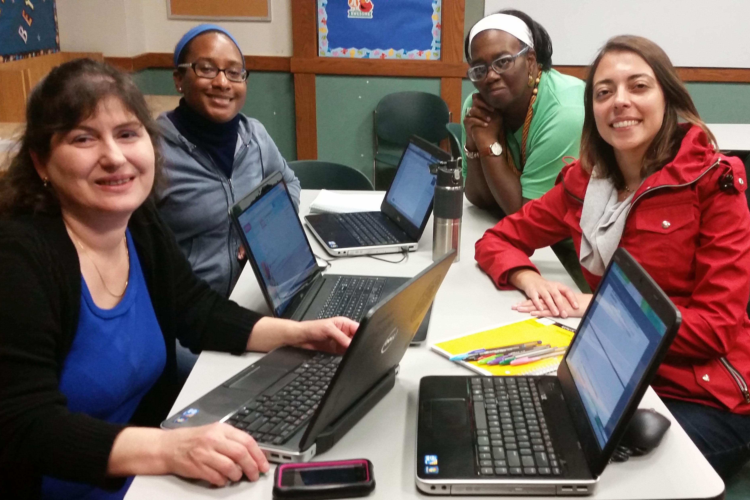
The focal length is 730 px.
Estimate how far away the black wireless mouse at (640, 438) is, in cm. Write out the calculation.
Endpoints: (651, 408), (622, 461)
Physical size: about 9.2 cm
Size in pixels = sqrt((651 - 622)^2 + (461 - 408)^2) = 60 px
Distance = focal length * physical size / size in pixels = 730 * 9.2 / 60 = 111.9 cm
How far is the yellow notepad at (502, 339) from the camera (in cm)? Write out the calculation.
Endpoints: (431, 345), (568, 345)
Physical size: about 28.0 cm
Size in pixels = 568 - 431 = 137 px
Distance = focal length * physical size / size in pixels = 730 * 28.0 / 137 = 149.2 cm
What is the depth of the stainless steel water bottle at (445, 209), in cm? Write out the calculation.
Endpoints: (449, 160), (444, 254)
Physical size: about 25.5 cm
Size in pixels = sqrt((449 - 444)^2 + (254 - 160)^2) = 94 px
Distance = focal length * physical size / size in pixels = 730 * 25.5 / 94 = 198.0 cm
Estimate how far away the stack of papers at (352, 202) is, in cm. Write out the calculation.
Endpoints: (312, 201), (382, 201)
Physical size: about 24.2 cm
Size in pixels = 382 - 312 = 70 px
Distance = focal length * physical size / size in pixels = 730 * 24.2 / 70 = 252.4 cm
